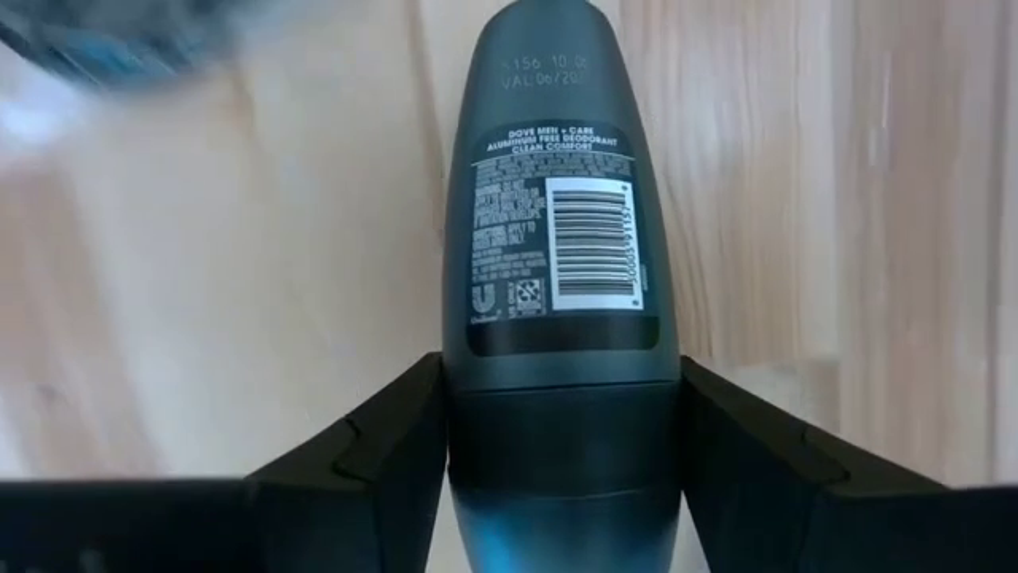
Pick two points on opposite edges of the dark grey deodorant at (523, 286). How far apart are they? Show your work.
True size ≈ 4.0 cm
Edge pixels: (444, 286), (670, 286)
Size in the image = 670 - 444 = 226 px
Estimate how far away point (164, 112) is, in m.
0.123
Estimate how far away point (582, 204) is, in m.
0.087
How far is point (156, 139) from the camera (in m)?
0.125
